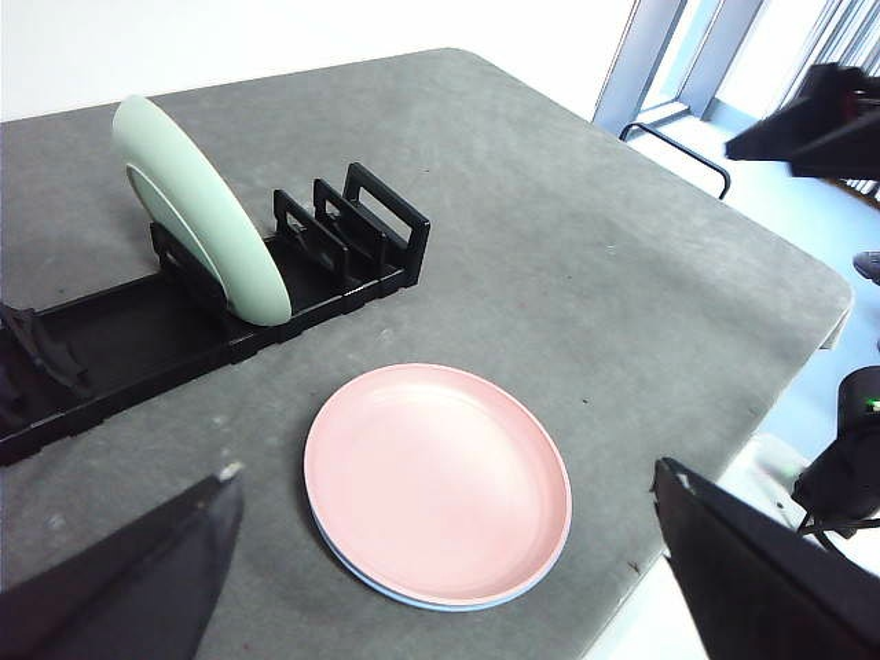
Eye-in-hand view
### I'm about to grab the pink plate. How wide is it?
That'd be about 0.199 m.

